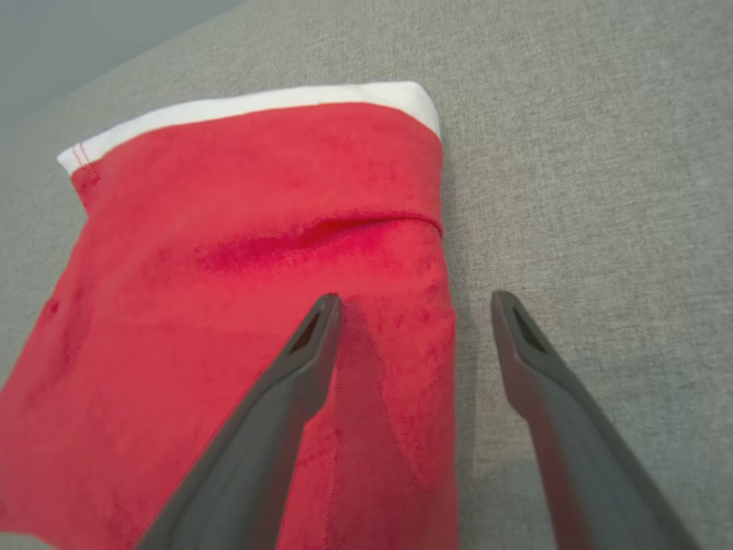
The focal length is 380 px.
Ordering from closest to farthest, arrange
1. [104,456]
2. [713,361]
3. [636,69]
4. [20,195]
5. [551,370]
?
[551,370] < [713,361] < [636,69] < [104,456] < [20,195]

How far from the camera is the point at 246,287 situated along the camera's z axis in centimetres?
15.5

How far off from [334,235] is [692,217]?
12.2 centimetres

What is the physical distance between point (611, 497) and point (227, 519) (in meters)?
0.057

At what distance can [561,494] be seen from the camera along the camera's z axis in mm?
61

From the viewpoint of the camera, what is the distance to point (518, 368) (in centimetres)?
8.2

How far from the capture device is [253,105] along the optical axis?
18.0cm

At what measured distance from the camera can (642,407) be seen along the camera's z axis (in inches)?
4.17

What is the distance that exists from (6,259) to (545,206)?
13.27 inches

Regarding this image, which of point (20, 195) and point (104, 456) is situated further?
point (20, 195)

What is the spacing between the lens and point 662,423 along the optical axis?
0.338ft

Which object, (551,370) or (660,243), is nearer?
(551,370)

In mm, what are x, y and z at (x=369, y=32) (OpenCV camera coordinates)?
(1, -121, 185)

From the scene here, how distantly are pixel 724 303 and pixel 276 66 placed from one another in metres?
0.224

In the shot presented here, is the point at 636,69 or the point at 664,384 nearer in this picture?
the point at 664,384

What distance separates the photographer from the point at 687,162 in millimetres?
116

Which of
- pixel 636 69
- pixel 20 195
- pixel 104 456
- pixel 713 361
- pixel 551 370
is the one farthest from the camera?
pixel 20 195

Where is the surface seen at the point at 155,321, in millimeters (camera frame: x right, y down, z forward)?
(-88, 20, 165)

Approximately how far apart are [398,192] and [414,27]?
3.91 inches

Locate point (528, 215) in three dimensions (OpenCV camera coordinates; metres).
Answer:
(0.059, -0.022, 0.132)

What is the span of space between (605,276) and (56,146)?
13.76 inches

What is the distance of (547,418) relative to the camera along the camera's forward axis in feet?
0.226

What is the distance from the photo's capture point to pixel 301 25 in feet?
0.682
